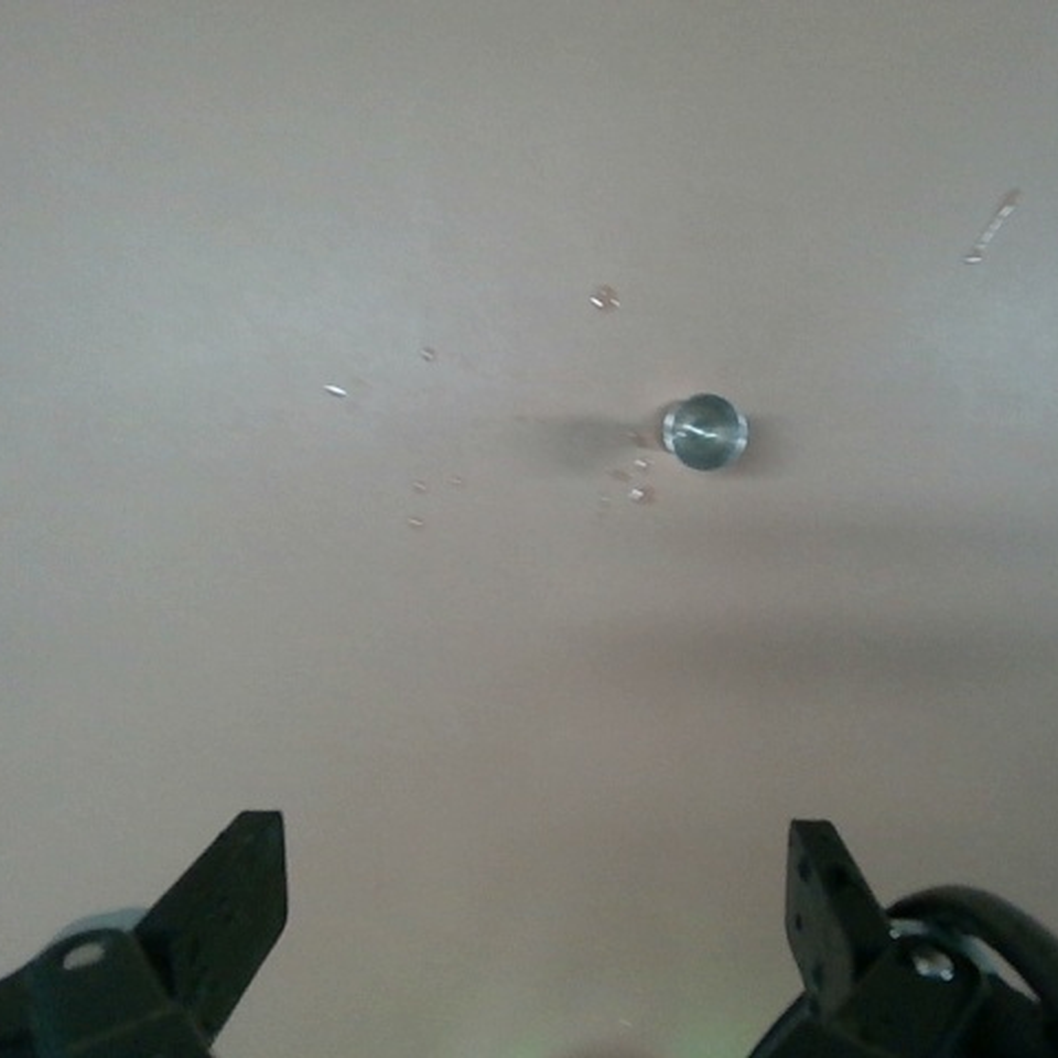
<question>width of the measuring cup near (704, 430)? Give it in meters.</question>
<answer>0.066m</answer>
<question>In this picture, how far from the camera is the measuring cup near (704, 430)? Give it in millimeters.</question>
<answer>636mm</answer>
